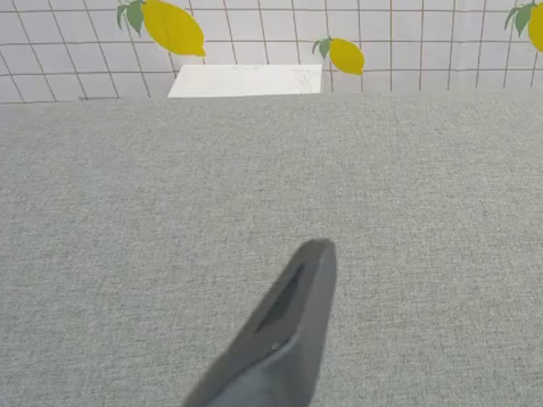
Euclidean the point at 10,381–the point at 314,355 (metres): 0.199
Euclidean the point at 60,69–the point at 519,327 (metres): 0.904
Euclidean the point at 6,69–the point at 535,404 (metres): 0.975
the point at 314,355 camera range (metres): 0.089
the point at 6,69 camera depth (metres): 0.986
the point at 535,404 depth estimate (metres): 0.195
